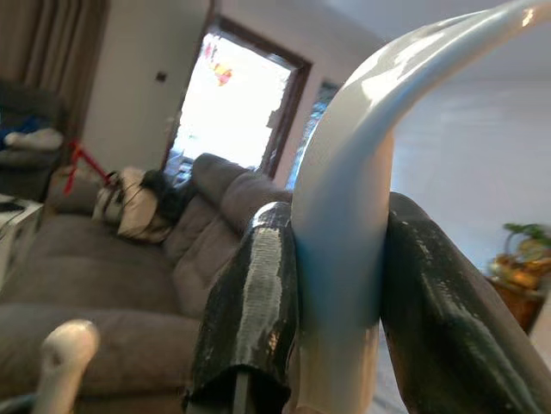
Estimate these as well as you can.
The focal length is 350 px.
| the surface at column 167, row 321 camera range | 898 mm |
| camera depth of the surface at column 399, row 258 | 70 mm |
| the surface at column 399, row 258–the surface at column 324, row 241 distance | 15 mm |
